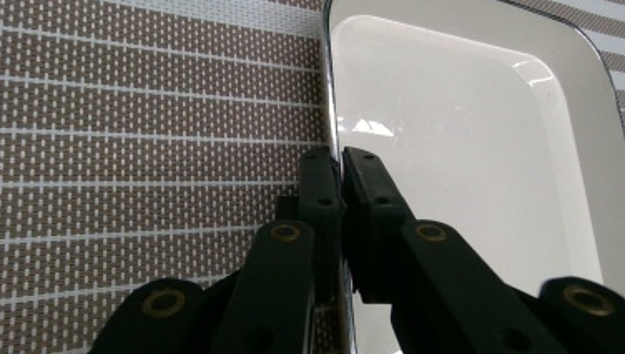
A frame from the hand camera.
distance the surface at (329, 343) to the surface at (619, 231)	14.3 cm
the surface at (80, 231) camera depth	8.3 cm
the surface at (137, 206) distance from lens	8.9 cm
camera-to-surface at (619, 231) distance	15.8 cm
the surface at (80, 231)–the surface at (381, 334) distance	8.5 cm
